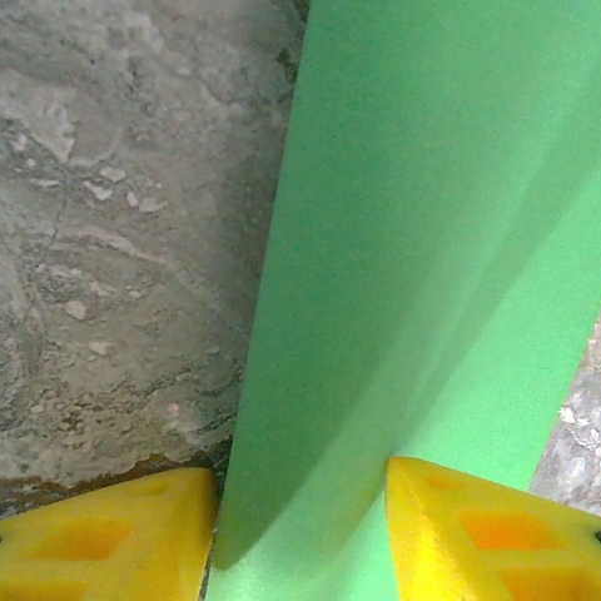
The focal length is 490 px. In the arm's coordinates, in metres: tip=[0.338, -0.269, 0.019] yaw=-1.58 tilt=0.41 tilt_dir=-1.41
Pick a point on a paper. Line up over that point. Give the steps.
Paper: at (442, 251)
Spot straight below the gripper: (292, 486)
Gap right in the image ≈ 0.030 m
Gap up in the image ≈ 0.042 m
Image right, in the arm's axes = (cos(yaw), sin(yaw)) = (cos(-1.58), sin(-1.58)) = (-0.009, -1.000)
Image up, in the arm's axes = (-sin(yaw), cos(yaw)) = (1.000, -0.009)
Move = gap right × image right + gap up × image up = 0.030 × (-0.009, -1.000) + 0.042 × (1.000, -0.009) = (0.042, -0.030) m
Goal = tip + move = (0.338, -0.269) + (0.042, -0.030) = (0.380, -0.299) m
Length of the move = √(0.042² + (-0.030)²) = 0.052 m
Lined up to begin with (within 0.02 m)? 0.052 ≥ 0.02, so no
